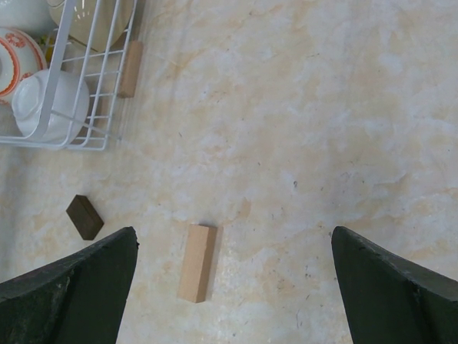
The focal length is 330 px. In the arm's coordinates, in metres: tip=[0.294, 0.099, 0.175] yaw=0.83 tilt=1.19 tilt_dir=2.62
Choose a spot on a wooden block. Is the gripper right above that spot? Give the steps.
Wooden block: pixel (200, 240)
Spot straight below the gripper: (328, 253)
Error right in the image ≈ -0.122 m
Error up in the image ≈ 0.016 m
Image right, in the arm's axes = (cos(yaw), sin(yaw)) = (cos(0.83), sin(0.83)) = (0.675, 0.738)
Image up, in the arm's axes = (-sin(yaw), cos(yaw)) = (-0.738, 0.675)
Move = error right × image right + error up × image up = -0.122 × (0.675, 0.738) + 0.016 × (-0.738, 0.675) = (-0.094, -0.079) m
Goal = tip + move = (0.294, 0.099) + (-0.094, -0.079) = (0.200, 0.020) m
Length of the move = √((-0.094)² + (-0.079)²) = 0.123 m
Lined up (within 0.02 m)? 0.123 ≥ 0.02, so no
